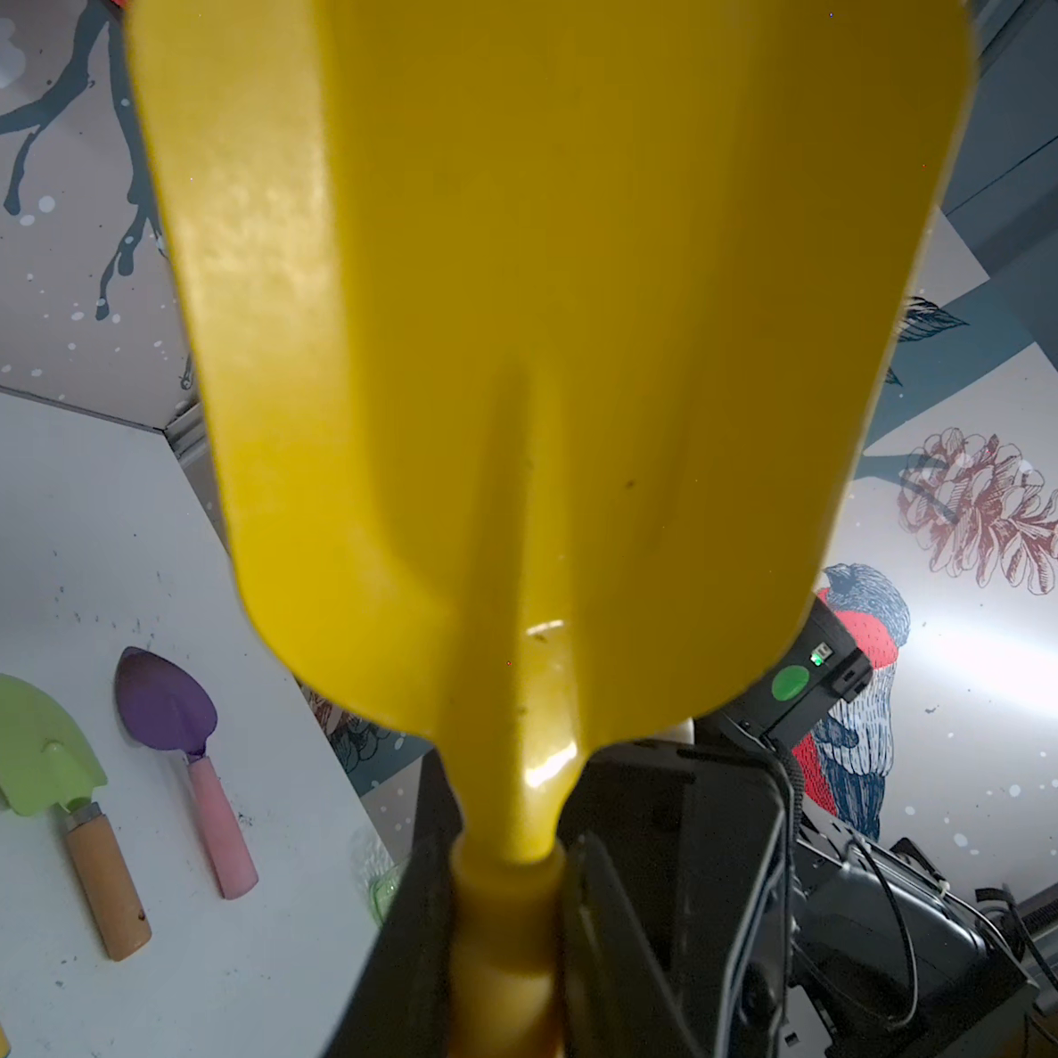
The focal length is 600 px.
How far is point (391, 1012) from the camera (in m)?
0.062
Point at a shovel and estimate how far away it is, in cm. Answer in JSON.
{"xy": [28, 741], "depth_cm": 38.8}
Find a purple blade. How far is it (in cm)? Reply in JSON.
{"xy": [165, 707], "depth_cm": 49.2}
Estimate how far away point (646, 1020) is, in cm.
6.1
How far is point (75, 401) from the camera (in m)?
0.675
